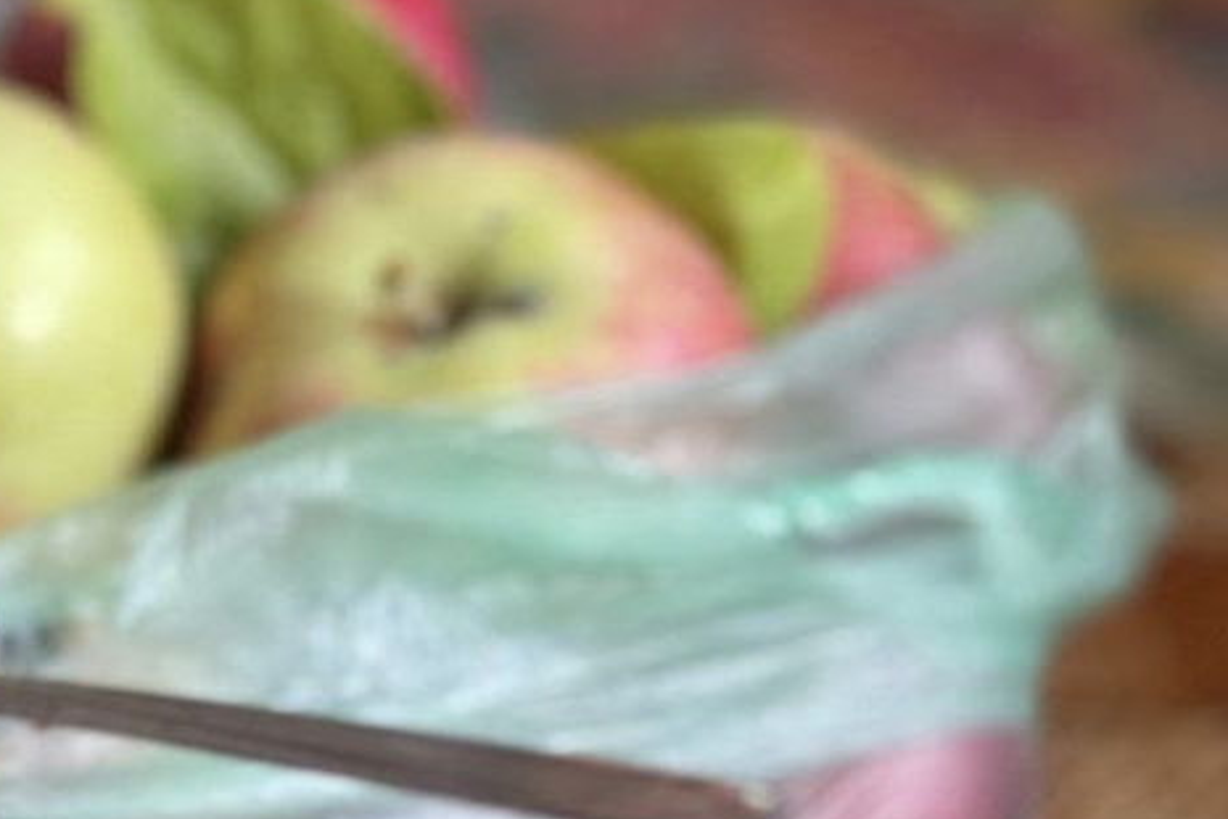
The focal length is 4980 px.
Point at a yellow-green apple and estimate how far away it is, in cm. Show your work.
Location: (455, 289)
Opposite edges: (204, 328), (711, 257)
Apparent span = √((711 − 204)² + (328 − 257)²) = 512 px
Actual span ≈ 6.4 cm
Distance from the camera = focal length × actual span ÷ apparent span = 4980 × 6.4 ÷ 512 = 62.2 cm
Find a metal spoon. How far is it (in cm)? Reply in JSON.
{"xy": [273, 743], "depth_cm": 48.4}
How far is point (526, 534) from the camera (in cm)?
58.0
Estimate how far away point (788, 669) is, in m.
0.590
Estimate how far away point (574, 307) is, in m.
0.614
